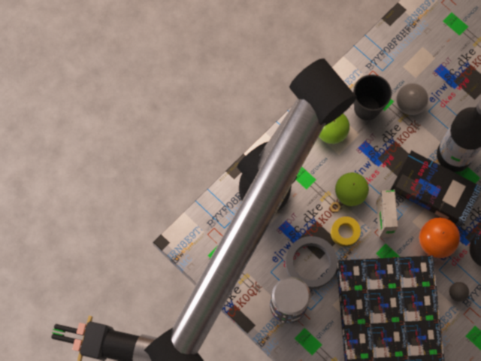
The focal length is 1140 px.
Query: what's the real distance the cup at (x=371, y=96) to the ball at (x=459, y=292)
A. 0.46 metres
B. 0.76 metres
Result: A
Query: Work out how far the cup at (x=371, y=96) is from the camera's viewpoint.
A. 18.33 metres
B. 4.76 metres
C. 9.34 metres
D. 2.43 metres
Result: D
Query: In this picture, how far from the camera is the surface at (x=104, y=110)?
A. 2.18 metres
B. 5.07 metres
C. 3.33 metres
D. 1.43 metres
Result: C
Query: Please tell me whether the surface at (x=455, y=332) or the surface at (x=313, y=77) is farther from the camera.
A. the surface at (x=455, y=332)
B. the surface at (x=313, y=77)
Result: A
Query: Less than 5 metres between the lens and the ball at (x=459, y=292)?
A. No
B. Yes
Result: B
Query: i need the depth for the surface at (x=160, y=347)
A. 3.17 metres
B. 2.07 metres
Result: B
